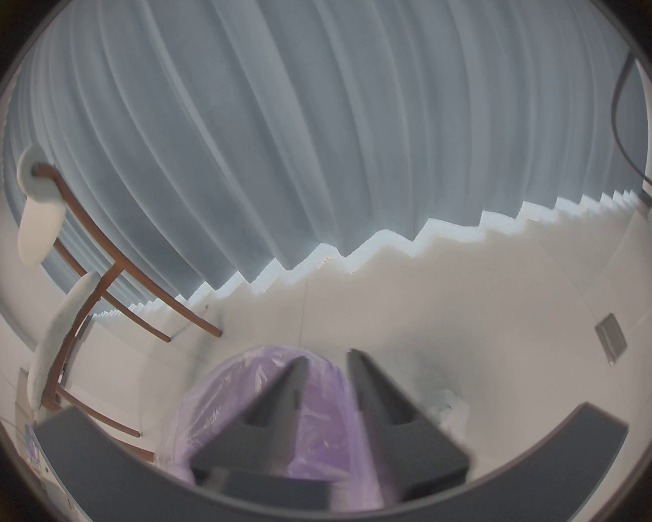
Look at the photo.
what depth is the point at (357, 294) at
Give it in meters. 0.482 m.
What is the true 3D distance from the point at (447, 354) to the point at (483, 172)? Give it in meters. 0.476 m.
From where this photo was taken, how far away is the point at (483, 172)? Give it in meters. 0.384 m.
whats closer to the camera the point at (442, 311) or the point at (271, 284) The point at (442, 311).
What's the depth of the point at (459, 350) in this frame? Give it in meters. 0.302 m.
